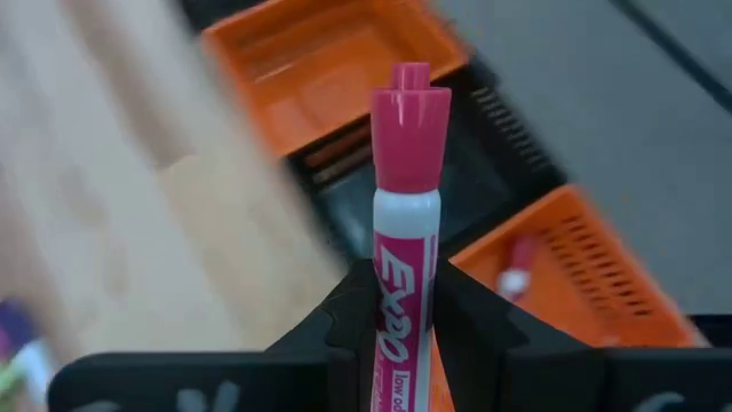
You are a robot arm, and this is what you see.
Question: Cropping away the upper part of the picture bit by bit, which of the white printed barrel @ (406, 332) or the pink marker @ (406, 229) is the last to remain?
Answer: the white printed barrel

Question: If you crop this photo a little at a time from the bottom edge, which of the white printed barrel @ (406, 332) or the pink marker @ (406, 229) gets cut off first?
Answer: the white printed barrel

